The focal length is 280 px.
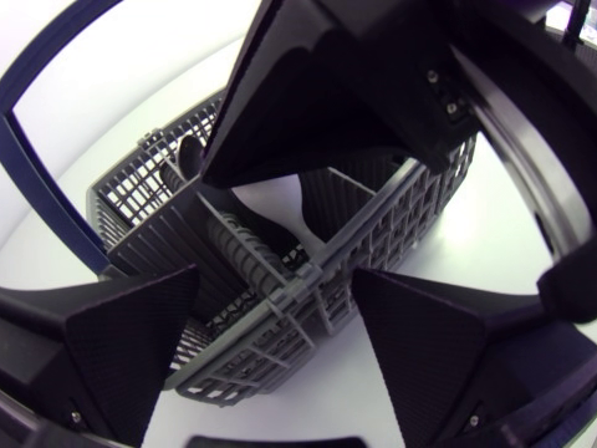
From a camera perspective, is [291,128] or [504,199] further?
[504,199]

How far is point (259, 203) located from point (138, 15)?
622mm

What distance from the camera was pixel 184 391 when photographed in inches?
3.43

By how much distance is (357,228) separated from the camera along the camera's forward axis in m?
0.108

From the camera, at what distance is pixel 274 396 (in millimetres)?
168

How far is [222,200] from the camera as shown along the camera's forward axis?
0.162 m

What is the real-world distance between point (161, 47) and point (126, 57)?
0.091 metres

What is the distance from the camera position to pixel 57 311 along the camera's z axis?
36 millimetres

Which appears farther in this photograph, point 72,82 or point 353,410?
point 72,82

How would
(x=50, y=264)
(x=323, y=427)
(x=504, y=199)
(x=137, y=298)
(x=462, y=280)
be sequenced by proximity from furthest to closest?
(x=50, y=264)
(x=504, y=199)
(x=462, y=280)
(x=323, y=427)
(x=137, y=298)

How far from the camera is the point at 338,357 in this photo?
176 millimetres

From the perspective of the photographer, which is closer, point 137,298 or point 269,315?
point 137,298

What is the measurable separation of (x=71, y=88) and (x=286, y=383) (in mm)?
632

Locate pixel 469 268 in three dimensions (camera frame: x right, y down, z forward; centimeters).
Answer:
(13.3, 3.6, 18.9)

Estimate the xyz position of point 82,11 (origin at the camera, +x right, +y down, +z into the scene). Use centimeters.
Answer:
(-7.7, -7.6, 5.7)

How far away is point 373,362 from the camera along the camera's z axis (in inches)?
6.65

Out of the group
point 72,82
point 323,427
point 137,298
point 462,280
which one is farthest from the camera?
point 72,82

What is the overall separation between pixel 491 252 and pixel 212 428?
25.1 cm

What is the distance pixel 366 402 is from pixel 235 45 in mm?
749

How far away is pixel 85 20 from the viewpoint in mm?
60

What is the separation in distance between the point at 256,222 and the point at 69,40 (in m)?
0.148

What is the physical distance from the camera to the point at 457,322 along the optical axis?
0.052m

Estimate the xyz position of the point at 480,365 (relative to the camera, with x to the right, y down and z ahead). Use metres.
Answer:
(0.036, 0.028, 0.042)
